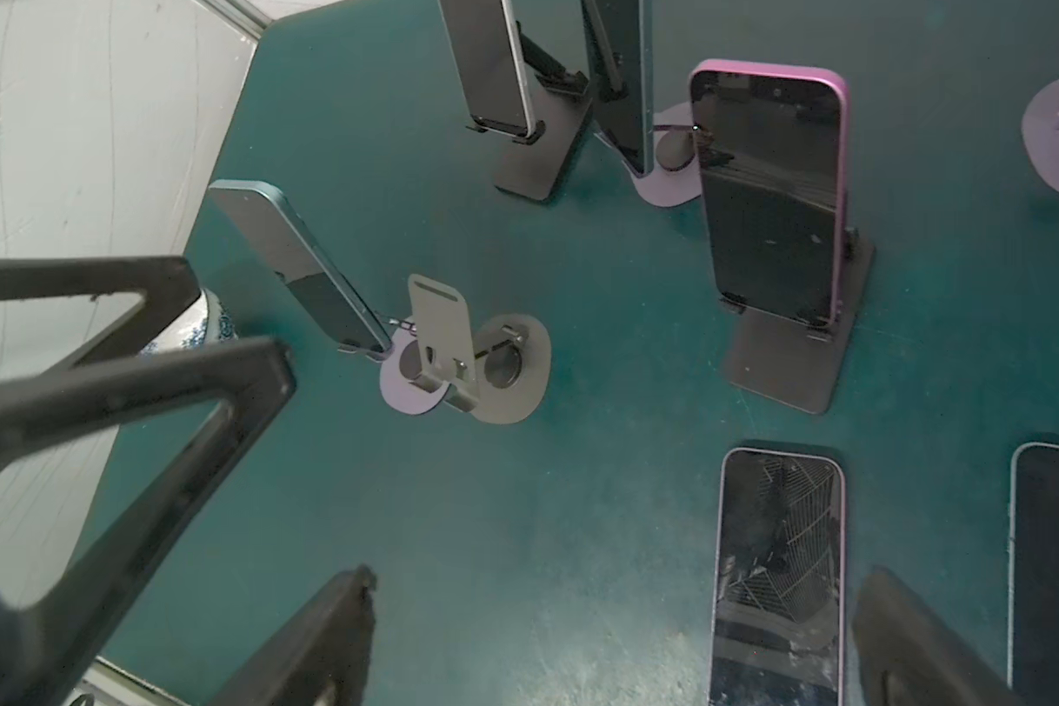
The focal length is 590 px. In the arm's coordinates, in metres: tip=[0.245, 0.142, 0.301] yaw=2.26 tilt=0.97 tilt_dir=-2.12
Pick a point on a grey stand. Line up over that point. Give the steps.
Grey stand: pixel (527, 176)
Where the gripper would land: (825, 569)
Gap right in the picture: about -0.206 m
Gap up in the picture: about 0.293 m
Picture right, in the arm's axes = (cos(yaw), sin(yaw)) = (cos(2.26), sin(2.26)) = (-0.636, 0.772)
Picture up, in the arm's axes = (-sin(yaw), cos(yaw)) = (-0.772, -0.636)
Move = gap right * picture right + gap up * picture up = -0.206 * (-0.636, 0.772) + 0.293 * (-0.772, -0.636) = (-0.095, -0.345) m
New position = tip + move = (0.245, 0.142) + (-0.095, -0.345) = (0.150, -0.203) m
Distance to move = sqrt((-0.095)^2 + (-0.345)^2) = 0.358 m
Lined up already (within 0.02 m)? 0.358 >= 0.02, so no
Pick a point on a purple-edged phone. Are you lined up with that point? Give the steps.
Purple-edged phone: pixel (770, 116)
Where the gripper would land: (825, 569)
Gap right in the picture: about 0.023 m, after correcting for the viewing angle (in raw pixels, the point is left of the landing spot)
Gap up in the picture: about 0.169 m
Picture right, in the arm's axes = (cos(yaw), sin(yaw)) = (cos(2.26), sin(2.26)) = (-0.636, 0.772)
Picture up, in the arm's axes = (-sin(yaw), cos(yaw)) = (-0.772, -0.636)
Move = gap right * picture right + gap up * picture up = 0.023 * (-0.636, 0.772) + 0.169 * (-0.772, -0.636) = (-0.145, -0.090) m
New position = tip + move = (0.245, 0.142) + (-0.145, -0.090) = (0.100, 0.052) m
Distance to move = sqrt((-0.145)^2 + (-0.090)^2) = 0.171 m
Lined up (within 0.02 m)? 0.171 >= 0.02, so no
